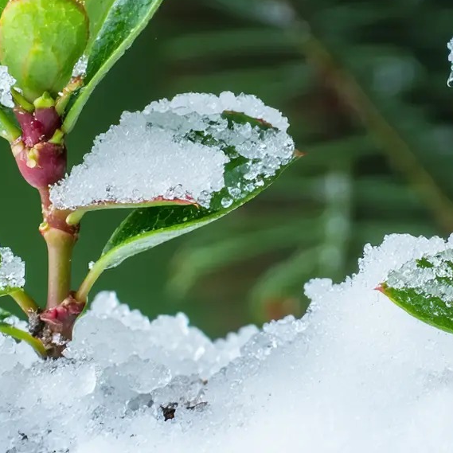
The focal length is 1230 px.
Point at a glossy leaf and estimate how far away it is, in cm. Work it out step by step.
Position in the image: (170, 162)
Edge pixels: (51, 186), (290, 142)
Size in the image = √((290 − 51)² + (186 − 142)²) = 243 px
Actual size ≈ 3.9 cm
Distance = focal length × actual size ÷ size in the image = 1230 × 3.9 ÷ 243 = 19.7 cm
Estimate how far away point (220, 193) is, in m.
0.193
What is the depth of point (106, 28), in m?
0.197
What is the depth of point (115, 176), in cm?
19.4
